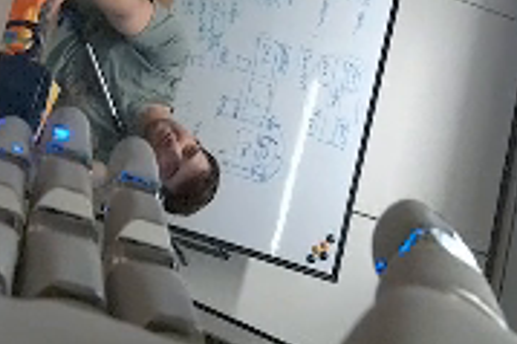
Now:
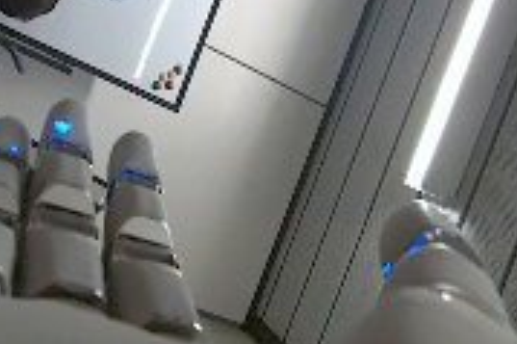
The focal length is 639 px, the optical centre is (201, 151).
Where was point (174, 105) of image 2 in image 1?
[331, 275]
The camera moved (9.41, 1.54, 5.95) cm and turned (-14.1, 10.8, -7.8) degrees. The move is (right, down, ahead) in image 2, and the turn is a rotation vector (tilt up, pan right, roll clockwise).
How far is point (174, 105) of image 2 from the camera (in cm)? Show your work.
In image 1: (331, 275)
Lens distortion: small, but non-square pixels can throw off triangulation
Depth by eye ≈ 207.5 cm
